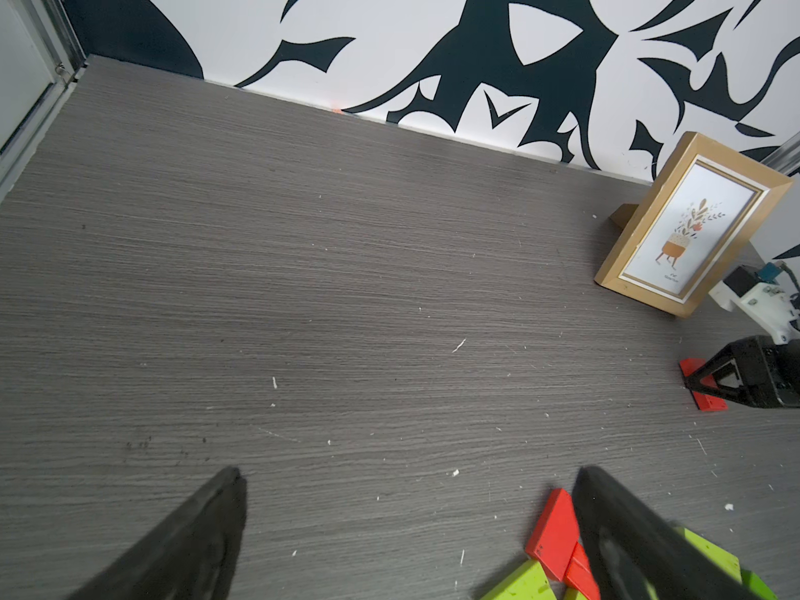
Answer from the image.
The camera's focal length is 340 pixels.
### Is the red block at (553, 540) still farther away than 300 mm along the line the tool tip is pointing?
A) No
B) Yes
A) No

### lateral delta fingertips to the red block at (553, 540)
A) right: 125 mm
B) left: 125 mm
A) right: 125 mm

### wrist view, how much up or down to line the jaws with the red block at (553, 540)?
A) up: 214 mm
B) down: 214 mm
B) down: 214 mm

